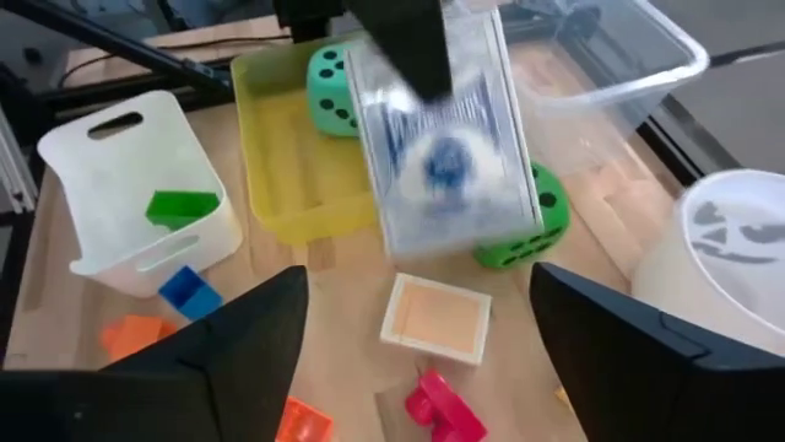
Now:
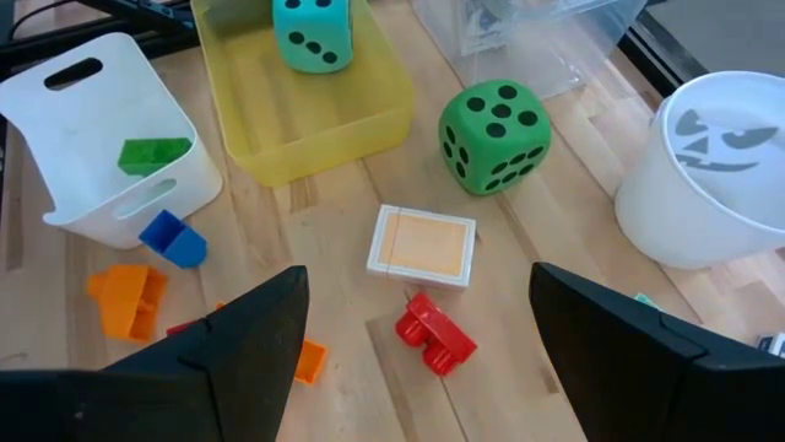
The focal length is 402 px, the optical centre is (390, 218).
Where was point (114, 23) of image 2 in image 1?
[157, 78]
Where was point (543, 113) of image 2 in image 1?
[562, 193]
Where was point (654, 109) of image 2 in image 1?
[671, 194]
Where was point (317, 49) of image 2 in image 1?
[344, 115]
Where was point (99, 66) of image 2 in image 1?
[140, 120]
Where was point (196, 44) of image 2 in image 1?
[232, 101]
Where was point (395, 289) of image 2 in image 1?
[407, 362]
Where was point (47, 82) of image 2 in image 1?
[89, 133]
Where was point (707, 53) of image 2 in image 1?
[719, 127]
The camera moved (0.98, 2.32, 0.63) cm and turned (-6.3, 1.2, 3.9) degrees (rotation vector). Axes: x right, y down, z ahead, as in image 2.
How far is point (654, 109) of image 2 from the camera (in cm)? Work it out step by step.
In image 1: (671, 194)
Lens distortion: small
Corrected for the turn = (671, 194) rotated by (6.3, -1.2, -3.9) degrees = (659, 131)
Shift in y = 131 - 109 = 22 px
Pixels from centre = 131 - 218 = -87 px
Depth = (focal length · move down - pixels from centre · move ahead) / shift = (402 · 2.32 - (-87) · 0.63) / 22 = (932.64 - (-54.81)) / 22 = 987.45 / 22 = 44.9 cm
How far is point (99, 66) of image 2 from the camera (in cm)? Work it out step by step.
In image 1: (140, 120)
Lens distortion: small
Corrected for the turn = (140, 120) rotated by (6.3, -1.2, -3.9) degrees = (112, 89)
Shift in y = 89 - 66 = 23 px
Pixels from centre = 89 - 218 = -129 px
Depth = (focal length · move down - pixels from centre · move ahead) / shift = (402 · 2.32 - (-129) · 0.63) / 23 = (932.64 - (-81.27)) / 23 = 1013.91 / 23 = 44.1 cm
